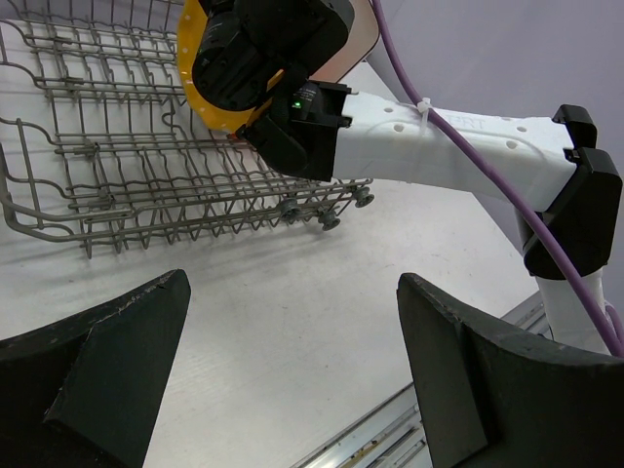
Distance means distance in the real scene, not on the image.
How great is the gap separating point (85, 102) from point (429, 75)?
2.386ft

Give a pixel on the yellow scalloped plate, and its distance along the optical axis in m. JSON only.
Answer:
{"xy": [186, 47], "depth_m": 0.523}

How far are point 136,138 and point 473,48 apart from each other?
0.70m

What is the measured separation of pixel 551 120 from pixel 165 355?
0.33m

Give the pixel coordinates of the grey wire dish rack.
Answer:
[118, 161]

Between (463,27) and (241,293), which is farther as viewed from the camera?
(463,27)

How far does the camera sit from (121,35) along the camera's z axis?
24.40 inches

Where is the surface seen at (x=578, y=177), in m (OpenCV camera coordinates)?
(0.198, -0.043, 0.274)

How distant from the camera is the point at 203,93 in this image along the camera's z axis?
29.6cm

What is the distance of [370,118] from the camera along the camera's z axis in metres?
0.30

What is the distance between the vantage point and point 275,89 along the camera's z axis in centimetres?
28.9

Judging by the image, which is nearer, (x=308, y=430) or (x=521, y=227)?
(x=521, y=227)

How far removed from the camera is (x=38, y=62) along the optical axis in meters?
0.52

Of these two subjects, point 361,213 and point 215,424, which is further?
point 361,213

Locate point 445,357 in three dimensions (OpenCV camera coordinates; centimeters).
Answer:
(3.6, 3.1, 9.8)

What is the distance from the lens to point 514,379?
6.6 centimetres

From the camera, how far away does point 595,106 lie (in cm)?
67.0

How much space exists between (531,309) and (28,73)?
877 mm

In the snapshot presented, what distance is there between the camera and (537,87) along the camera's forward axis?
2.393ft
